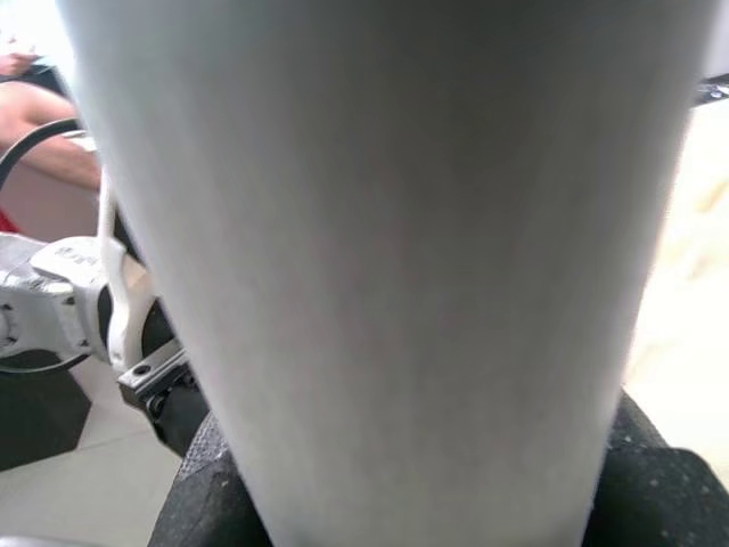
The 3D distance between the spot at (140, 76) and the leg located at (387, 229) comes to 2.4 centimetres.
With the spot at (140, 76) set to zero depth, the spot at (76, 263) sits at 18.5 centimetres.
Comparing how far the spot at (654, 157) and the spot at (211, 448) are from the camera, the nearer is the spot at (654, 157).
In the real scene, the spot at (654, 157) and the spot at (76, 263) are separated by 24.5 centimetres, point to point.
